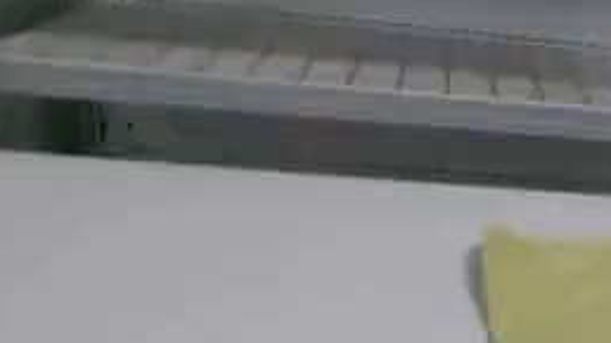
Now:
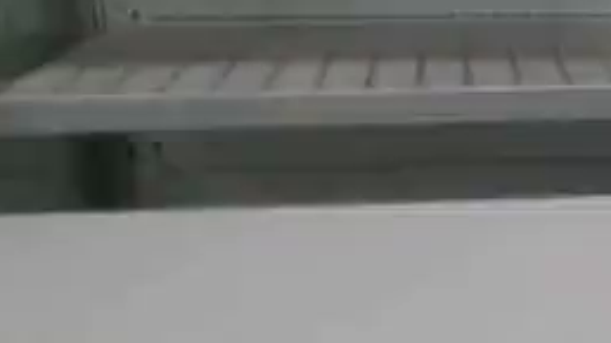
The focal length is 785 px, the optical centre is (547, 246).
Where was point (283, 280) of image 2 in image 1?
[258, 236]
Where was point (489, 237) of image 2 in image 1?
[456, 219]
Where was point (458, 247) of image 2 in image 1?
[426, 224]
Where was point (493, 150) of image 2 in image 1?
[464, 164]
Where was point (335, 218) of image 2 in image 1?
[311, 189]
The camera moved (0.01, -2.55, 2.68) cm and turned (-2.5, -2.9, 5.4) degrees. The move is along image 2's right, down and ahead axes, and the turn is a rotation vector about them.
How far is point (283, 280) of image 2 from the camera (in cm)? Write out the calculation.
Match in image 1: (258, 236)
Lens distortion: small
Without the rotation = (258, 236) rotated by (2.5, 2.9, -5.4) degrees = (301, 227)
Disparity in y = 227 - 280 = -53 px
Pixels from centre = 227 - 246 = -19 px
Depth = (focal length * move down - pixels from centre * move ahead) / disparity = (785 * (-2.55) - (-19) * 2.68) / (-53) = (-2001.75 - (-50.92)) / (-53) = -1950.83 / (-53) = 36.8 cm
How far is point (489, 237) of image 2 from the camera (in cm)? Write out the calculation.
Match in image 1: (456, 219)
Lens distortion: small
Without the rotation = (456, 219) rotated by (2.5, 2.9, -5.4) degrees = (492, 192)
Disparity in y = 192 - 237 = -45 px
Pixels from centre = 192 - 246 = -54 px
Depth = (focal length * move down - pixels from centre * move ahead) / disparity = (785 * (-2.55) - (-54) * 2.68) / (-45) = (-2001.75 - (-144.72)) / (-45) = -1857.03 / (-45) = 41.3 cm
